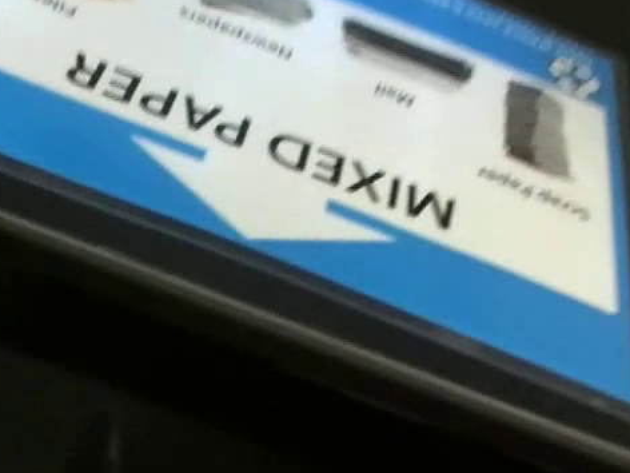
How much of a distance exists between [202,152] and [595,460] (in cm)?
16.1

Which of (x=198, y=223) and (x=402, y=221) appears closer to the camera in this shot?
(x=198, y=223)

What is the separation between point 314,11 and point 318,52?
29 mm

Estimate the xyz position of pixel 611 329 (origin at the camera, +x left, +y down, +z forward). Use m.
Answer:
(-0.100, 0.032, 0.349)

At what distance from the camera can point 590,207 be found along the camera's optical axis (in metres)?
0.39

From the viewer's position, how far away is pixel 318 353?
0.30 metres

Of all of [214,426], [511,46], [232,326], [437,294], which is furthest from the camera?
[511,46]

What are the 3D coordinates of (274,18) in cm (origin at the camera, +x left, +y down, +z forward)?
(1.8, -8.8, 40.7)

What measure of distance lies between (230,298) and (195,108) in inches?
3.31

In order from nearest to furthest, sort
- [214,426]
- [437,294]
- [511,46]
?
[437,294]
[214,426]
[511,46]

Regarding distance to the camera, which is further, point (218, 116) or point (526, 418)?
point (218, 116)

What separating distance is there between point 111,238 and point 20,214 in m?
0.03

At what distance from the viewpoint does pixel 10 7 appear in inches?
13.75

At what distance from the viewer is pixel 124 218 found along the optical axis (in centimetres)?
30.0

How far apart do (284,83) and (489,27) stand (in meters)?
0.13

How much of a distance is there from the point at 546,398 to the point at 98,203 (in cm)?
15.3

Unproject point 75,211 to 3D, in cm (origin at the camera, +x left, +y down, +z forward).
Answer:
(7.4, -0.8, 29.6)

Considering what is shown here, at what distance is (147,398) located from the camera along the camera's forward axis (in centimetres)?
35.9

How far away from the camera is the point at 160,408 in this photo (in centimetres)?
36.0

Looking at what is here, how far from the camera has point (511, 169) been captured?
1.289 ft

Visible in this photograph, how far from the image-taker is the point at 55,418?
370mm

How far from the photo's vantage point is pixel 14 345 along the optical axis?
356 mm

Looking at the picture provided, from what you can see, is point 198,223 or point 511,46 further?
point 511,46
